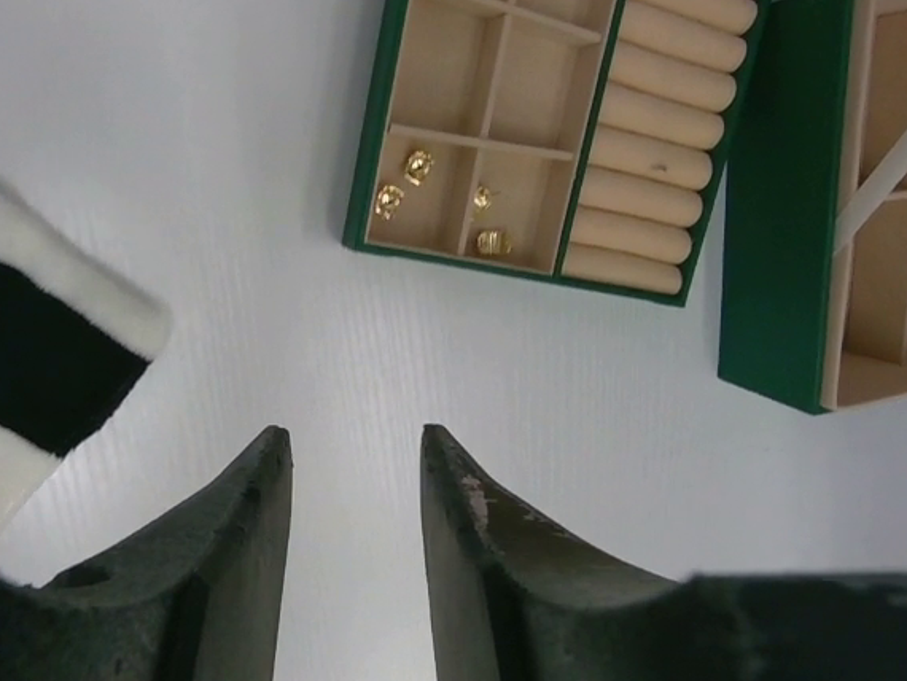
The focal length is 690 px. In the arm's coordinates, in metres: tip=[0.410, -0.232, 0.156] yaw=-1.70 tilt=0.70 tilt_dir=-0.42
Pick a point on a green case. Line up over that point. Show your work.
Green case: at (517, 271)
Going straight down, the gripper lands at: (275, 324)
Gap right in the image ~ 0.098 m
Gap up in the image ~ 0.021 m
Image right, in the arm's axes = (cos(yaw), sin(yaw)) = (cos(-1.70), sin(-1.70)) = (-0.129, -0.992)
Image up, in the arm's axes = (-sin(yaw), cos(yaw)) = (0.992, -0.129)
Move = gap right * image right + gap up * image up = 0.098 * (-0.129, -0.992) + 0.021 * (0.992, -0.129) = (0.008, -0.100) m
New position = tip + move = (0.410, -0.232) + (0.008, -0.100) = (0.418, -0.332) m
Length of the move = sqrt(0.008**2 + (-0.100)**2) = 0.100 m
Already lined up (within 0.02 m)? 0.100 >= 0.02, so no
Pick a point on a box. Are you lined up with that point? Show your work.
Box: at (508, 96)
Going straight down, the gripper lands at: (275, 324)
Gap right in the image ~ 0.097 m
Gap up in the image ~ 0.091 m
Image right, in the arm's axes = (cos(yaw), sin(yaw)) = (cos(-1.70), sin(-1.70)) = (-0.129, -0.992)
Image up, in the arm's axes = (-sin(yaw), cos(yaw)) = (0.992, -0.129)
Move = gap right * image right + gap up * image up = 0.097 * (-0.129, -0.992) + 0.091 * (0.992, -0.129) = (0.078, -0.108) m
New position = tip + move = (0.410, -0.232) + (0.078, -0.108) = (0.488, -0.340) m
Length of the move = sqrt(0.078**2 + (-0.108)**2) = 0.133 m
Lined up (within 0.02 m)? 0.133 >= 0.02, so no
